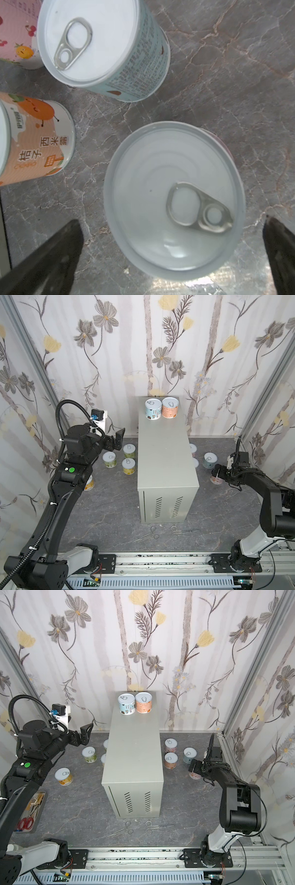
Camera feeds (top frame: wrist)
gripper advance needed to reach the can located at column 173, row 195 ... 9 millimeters
